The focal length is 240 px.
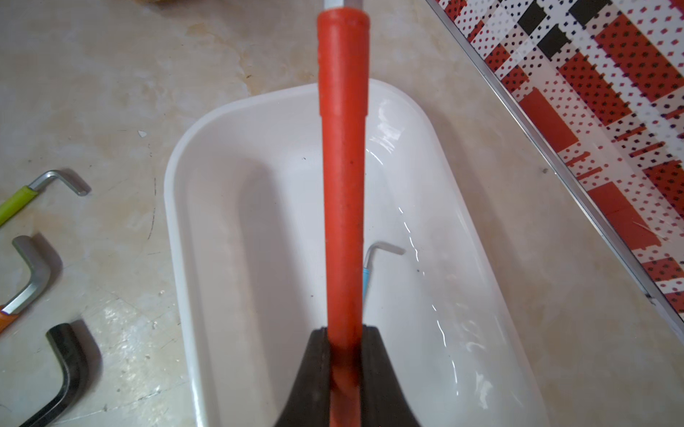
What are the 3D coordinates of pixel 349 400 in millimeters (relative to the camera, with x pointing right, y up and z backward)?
(3, -61, -86)

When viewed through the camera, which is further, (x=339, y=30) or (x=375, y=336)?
(x=375, y=336)

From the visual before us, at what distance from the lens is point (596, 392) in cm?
19.9

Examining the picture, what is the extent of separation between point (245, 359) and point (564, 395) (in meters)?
0.249

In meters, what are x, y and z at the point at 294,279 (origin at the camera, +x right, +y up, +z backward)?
(-0.037, -0.049, -0.192)

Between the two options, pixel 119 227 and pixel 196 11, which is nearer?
pixel 119 227

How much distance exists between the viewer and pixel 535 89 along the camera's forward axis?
0.866 feet

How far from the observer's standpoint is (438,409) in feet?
0.573

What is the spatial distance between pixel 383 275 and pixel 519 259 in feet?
0.419

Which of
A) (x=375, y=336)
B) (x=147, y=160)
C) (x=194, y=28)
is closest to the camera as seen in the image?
(x=375, y=336)

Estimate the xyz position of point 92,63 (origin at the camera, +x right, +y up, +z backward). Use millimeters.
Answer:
(-229, 128, -221)

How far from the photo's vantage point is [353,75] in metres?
0.067

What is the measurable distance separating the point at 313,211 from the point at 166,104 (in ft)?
0.534

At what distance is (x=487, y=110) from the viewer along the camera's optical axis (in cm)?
25.9

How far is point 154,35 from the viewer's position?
234 mm

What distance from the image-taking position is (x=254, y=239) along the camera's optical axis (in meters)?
0.196

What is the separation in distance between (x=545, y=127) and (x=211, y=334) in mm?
366

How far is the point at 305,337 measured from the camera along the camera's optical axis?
183 millimetres

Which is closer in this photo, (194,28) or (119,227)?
(119,227)

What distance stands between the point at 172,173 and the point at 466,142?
0.824 ft

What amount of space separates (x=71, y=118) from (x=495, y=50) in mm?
427

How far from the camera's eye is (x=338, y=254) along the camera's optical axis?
0.080 m

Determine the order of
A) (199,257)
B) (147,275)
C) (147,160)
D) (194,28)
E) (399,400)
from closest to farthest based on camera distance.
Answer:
(399,400), (199,257), (147,275), (147,160), (194,28)
